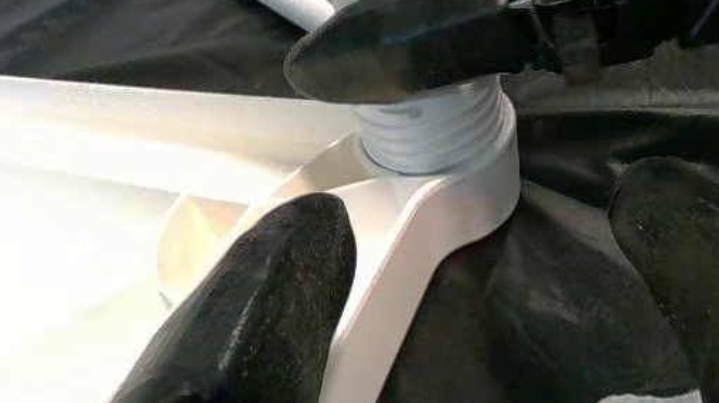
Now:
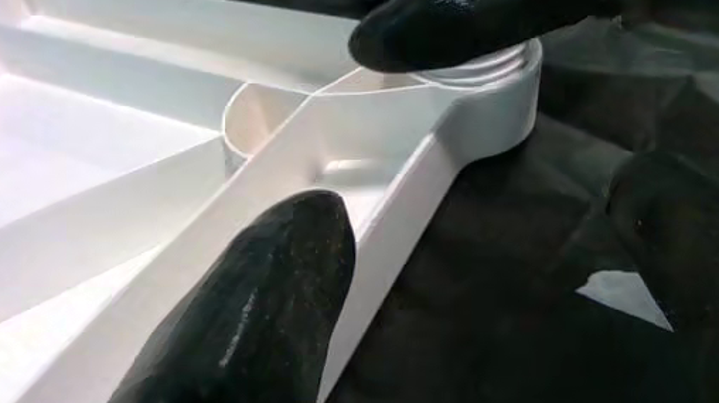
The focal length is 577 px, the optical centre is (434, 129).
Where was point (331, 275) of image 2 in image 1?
on the gripper
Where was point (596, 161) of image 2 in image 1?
[596, 243]
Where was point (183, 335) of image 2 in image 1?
on the gripper
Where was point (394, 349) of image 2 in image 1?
out of view
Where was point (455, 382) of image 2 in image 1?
out of view
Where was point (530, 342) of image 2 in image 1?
out of view
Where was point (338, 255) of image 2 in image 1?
on the gripper
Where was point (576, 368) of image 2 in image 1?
out of view
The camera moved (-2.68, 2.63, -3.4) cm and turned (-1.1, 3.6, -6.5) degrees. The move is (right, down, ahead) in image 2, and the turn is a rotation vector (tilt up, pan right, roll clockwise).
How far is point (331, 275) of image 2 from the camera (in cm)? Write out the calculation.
In image 1: it moves with the camera, so can't triangulate
Estimated depth ~ 8.8 cm
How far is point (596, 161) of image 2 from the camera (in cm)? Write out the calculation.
In image 1: (596, 243)
Lens distortion: small
Corrected for the turn = (596, 243) rotated by (1.1, -3.6, 6.5) degrees = (544, 245)
Disparity in y = 245 - 161 = 84 px
Pixels from centre = 245 - 129 = 116 px
Depth = (focal length * move down - pixels from centre * move ahead) / disparity = (577 * 2.63 - 116 * (-3.4)) / 84 = (1517.51 - (-394.4)) / 84 = 1911.91 / 84 = 22.8 cm
